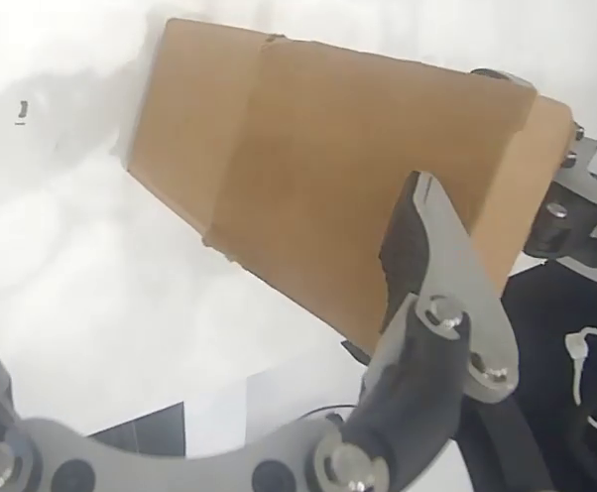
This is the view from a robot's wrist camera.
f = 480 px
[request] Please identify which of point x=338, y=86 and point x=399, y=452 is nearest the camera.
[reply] point x=399, y=452
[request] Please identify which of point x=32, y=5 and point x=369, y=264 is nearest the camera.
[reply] point x=369, y=264
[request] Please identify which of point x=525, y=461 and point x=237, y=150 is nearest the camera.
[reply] point x=525, y=461
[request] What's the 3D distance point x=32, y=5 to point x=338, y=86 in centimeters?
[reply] 14cm
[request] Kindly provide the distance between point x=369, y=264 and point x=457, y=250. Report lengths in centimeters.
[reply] 4cm
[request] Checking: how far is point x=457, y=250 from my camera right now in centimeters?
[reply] 11cm
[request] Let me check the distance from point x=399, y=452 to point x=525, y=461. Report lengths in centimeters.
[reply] 3cm
